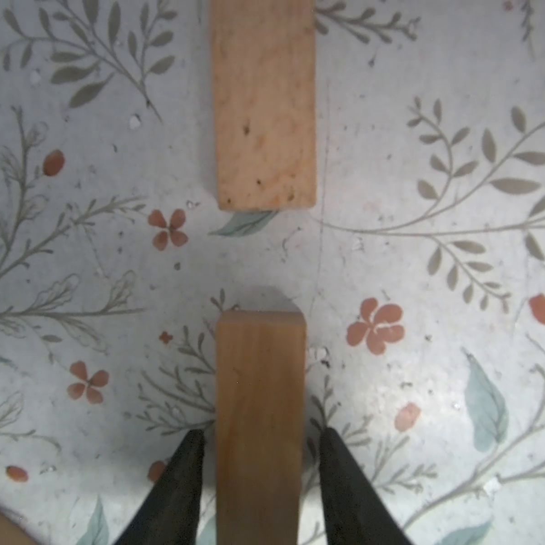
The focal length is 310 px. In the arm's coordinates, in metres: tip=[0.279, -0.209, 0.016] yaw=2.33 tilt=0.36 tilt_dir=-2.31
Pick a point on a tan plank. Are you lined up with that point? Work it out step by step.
Tan plank: pixel (259, 377)
Where the gripper would land: (259, 443)
Gap right in the picture ≈ 0.001 m
Gap up in the picture ≈ 0.025 m
Picture right, in the arm's axes = (cos(yaw), sin(yaw)) = (cos(2.33), sin(2.33)) = (-0.688, 0.725)
Picture up, in the arm's axes = (-sin(yaw), cos(yaw)) = (-0.725, -0.688)
Move = gap right * picture right + gap up * picture up = 0.001 * (-0.688, 0.725) + 0.025 * (-0.725, -0.688) = (-0.019, -0.016) m
New position = tip + move = (0.279, -0.209) + (-0.019, -0.016) = (0.260, -0.225) m
Distance to move = sqrt((-0.019)^2 + (-0.016)^2) = 0.025 m
Lined up (within 0.02 m)? 0.025 >= 0.02, so no
